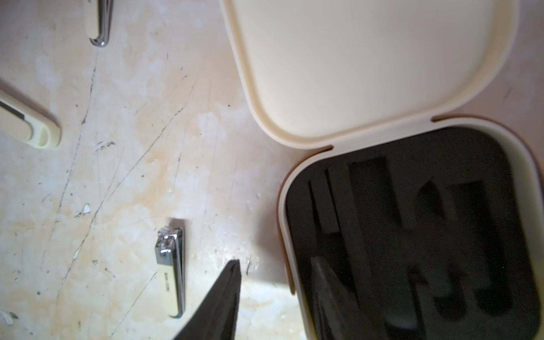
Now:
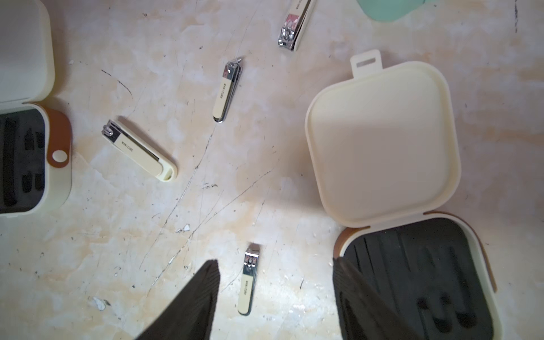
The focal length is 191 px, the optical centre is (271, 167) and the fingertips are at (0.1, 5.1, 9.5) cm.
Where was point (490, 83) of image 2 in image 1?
out of view
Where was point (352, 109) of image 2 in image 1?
out of view
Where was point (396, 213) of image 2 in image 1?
[381, 124]
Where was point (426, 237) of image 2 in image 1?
[433, 165]
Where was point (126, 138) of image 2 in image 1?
out of view
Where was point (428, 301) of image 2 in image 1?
[427, 271]
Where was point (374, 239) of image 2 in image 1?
[342, 171]
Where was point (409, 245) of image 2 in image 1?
[402, 181]
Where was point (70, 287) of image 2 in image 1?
out of view
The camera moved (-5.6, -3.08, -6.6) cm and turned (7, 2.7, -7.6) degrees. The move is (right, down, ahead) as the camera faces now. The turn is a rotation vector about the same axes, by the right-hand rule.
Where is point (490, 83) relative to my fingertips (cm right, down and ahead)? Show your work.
Same point in image 1: out of view, so can't triangulate
Depth ≈ 17.2 cm
Right of the camera ≈ 19.8 cm
Down from the camera ≈ -7.1 cm
Offset = (right, down, depth) - fingertips = (19.8, -7.1, 17.2) - (0.1, 5.1, 9.5) = (19.7, -12.2, 7.7) cm
Between the fingers? no
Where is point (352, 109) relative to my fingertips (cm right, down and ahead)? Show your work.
Same point in image 1: out of view, so can't triangulate
Depth ≈ 17.7 cm
Right of the camera ≈ 7.5 cm
Down from the camera ≈ -5.1 cm
Offset = (right, down, depth) - fingertips = (7.5, -5.1, 17.7) - (0.1, 5.1, 9.5) = (7.4, -10.2, 8.2) cm
Between the fingers? no
